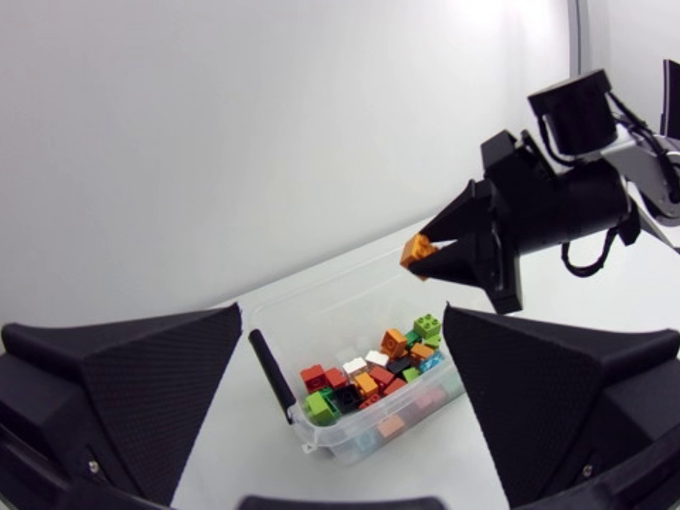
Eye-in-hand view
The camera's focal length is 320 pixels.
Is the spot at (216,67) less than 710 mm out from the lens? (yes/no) Yes.
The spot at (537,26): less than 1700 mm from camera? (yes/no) Yes.
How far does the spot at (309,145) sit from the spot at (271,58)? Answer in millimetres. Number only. 189
